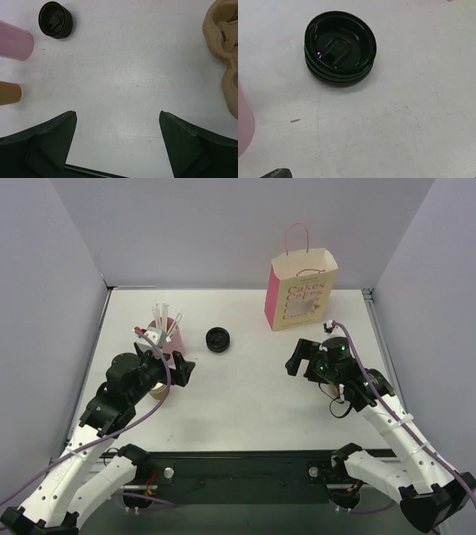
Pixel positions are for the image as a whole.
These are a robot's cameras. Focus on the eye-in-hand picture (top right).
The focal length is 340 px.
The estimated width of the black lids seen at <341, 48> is 3.6 inches.
